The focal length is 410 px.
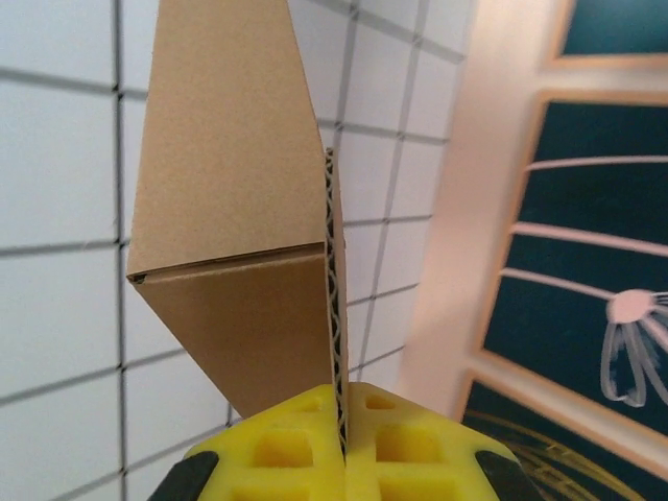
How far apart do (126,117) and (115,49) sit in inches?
1.57

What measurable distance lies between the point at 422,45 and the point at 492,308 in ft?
1.054

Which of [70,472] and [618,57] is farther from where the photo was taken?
[618,57]

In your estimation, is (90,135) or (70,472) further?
(70,472)

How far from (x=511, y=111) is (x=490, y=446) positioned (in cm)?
49.1

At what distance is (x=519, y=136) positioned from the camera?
472 mm

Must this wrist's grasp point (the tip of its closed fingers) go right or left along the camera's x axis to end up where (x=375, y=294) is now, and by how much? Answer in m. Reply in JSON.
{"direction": "right", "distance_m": 0.051}

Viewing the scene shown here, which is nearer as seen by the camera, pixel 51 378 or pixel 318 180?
pixel 318 180

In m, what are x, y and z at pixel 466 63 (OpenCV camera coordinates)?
(0.164, -0.237, 0.507)

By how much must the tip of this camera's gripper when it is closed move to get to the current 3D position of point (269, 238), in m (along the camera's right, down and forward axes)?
(-0.017, -0.038, 0.006)

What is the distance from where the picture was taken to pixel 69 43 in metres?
0.234

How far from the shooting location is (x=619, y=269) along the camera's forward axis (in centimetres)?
41.8

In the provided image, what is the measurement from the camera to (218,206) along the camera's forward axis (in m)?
0.104

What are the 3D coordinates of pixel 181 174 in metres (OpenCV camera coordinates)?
(-0.041, -0.021, 0.109)

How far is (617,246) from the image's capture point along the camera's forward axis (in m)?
0.417

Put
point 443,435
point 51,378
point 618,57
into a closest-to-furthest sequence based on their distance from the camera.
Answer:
point 443,435
point 51,378
point 618,57

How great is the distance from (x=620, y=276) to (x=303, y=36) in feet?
1.266

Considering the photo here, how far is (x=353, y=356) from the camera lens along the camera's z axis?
533mm

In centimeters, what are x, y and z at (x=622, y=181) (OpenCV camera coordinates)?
(28.8, -7.4, 40.7)

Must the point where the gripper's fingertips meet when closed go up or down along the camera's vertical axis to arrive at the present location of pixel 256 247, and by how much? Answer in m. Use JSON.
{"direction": "up", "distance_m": 0.036}

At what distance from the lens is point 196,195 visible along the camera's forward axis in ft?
0.348

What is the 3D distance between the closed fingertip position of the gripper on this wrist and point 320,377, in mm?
55

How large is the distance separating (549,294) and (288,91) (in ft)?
1.452

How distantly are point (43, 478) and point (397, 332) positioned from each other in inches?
16.75

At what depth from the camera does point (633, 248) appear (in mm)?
408

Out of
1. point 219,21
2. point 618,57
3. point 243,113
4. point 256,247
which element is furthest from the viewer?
point 618,57

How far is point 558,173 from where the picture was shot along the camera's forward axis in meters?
0.447
